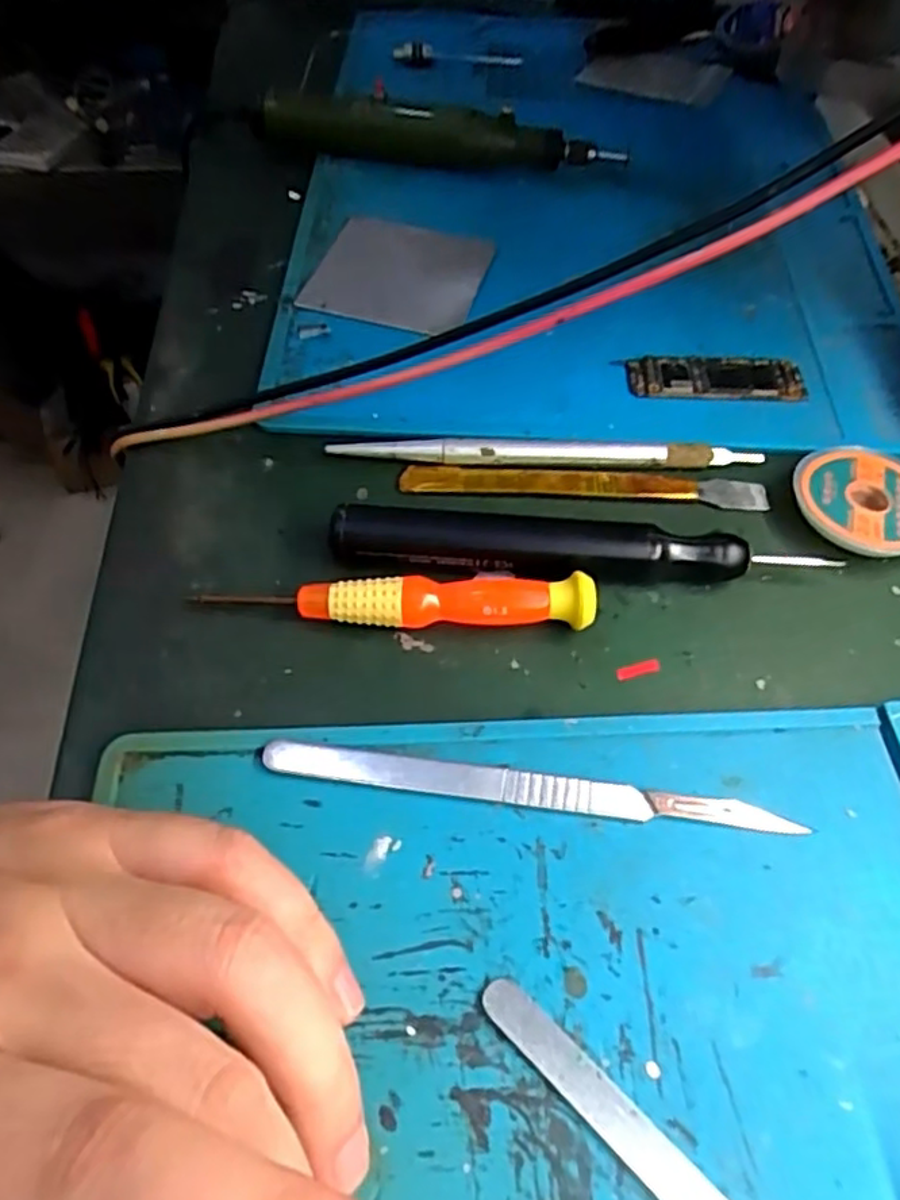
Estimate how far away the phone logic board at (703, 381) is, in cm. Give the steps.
Opposite edges: (625, 376), (803, 380)
Real size across the view ≈ 6.4 cm
Size in pixels = √((803 − 625)² + (380 − 376)²) = 178 px
Focal length ≈ 770 px
Depth = focal length × real size ÷ size in pixels = 770 × 6.4 ÷ 178 = 27.7 cm
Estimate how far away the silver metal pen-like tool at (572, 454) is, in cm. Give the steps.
Opposite edges: (324, 448), (766, 459)
Real size across the view ≈ 14.8 cm
Size in pixels = √((766 − 324)² + (459 − 448)²) = 442 px
Depth = focal length × real size ÷ size in pixels = 770 × 14.8 ÷ 442 = 25.8 cm
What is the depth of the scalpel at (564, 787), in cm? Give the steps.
Opposite edges: (260, 756), (800, 825)
Real size across the view ≈ 13.8 cm
Size in pixels = √((800 − 260)² + (825 − 756)²) = 544 px
Depth = focal length × real size ÷ size in pixels = 770 × 13.8 ÷ 544 = 19.5 cm
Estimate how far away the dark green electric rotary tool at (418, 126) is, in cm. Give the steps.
Opposite edges: (253, 118), (628, 155)
Real size across the view ≈ 17.5 cm
Size in pixels = √((628 − 253)² + (155 − 118)²) = 377 px
Depth = focal length × real size ÷ size in pixels = 770 × 17.5 ÷ 377 = 35.7 cm
